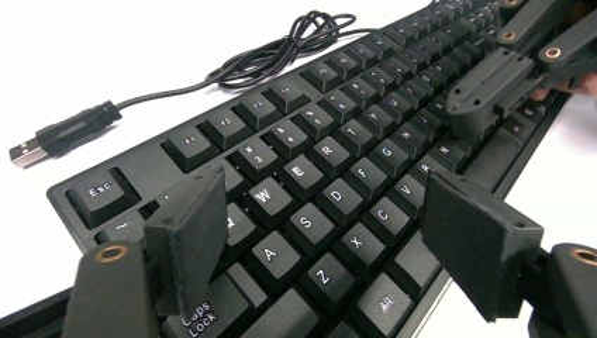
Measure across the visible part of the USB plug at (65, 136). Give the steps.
Actual size ~ 1.2 cm
Edge pixels: (59, 123), (71, 147)
Size in pixels = sqrt((71 - 59)**2 + (147 - 123)**2) = 27 px
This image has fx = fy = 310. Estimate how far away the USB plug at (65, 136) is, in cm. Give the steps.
Depth = focal length * actual size / size in pixels = 310 * 1.2 / 27 = 13.8 cm
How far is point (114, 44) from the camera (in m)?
0.19
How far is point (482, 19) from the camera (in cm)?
25.3
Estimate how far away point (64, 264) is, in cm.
11.2
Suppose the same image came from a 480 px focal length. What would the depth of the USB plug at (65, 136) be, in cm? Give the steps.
Depth = focal length * actual size / size in pixels = 480 * 1.2 / 27 = 21.3 cm
